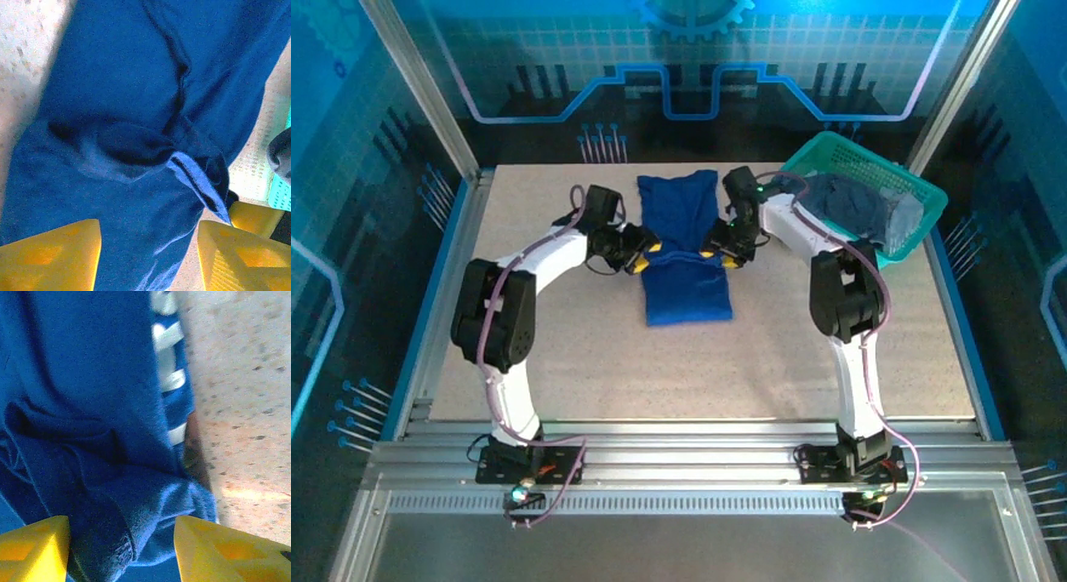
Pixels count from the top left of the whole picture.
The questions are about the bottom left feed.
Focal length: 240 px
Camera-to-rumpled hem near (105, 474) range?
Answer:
Around 0.117 meters.
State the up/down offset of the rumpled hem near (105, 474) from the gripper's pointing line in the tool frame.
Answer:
Up by 0.005 meters.
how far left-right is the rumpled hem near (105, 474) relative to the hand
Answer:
Left by 0.008 meters.
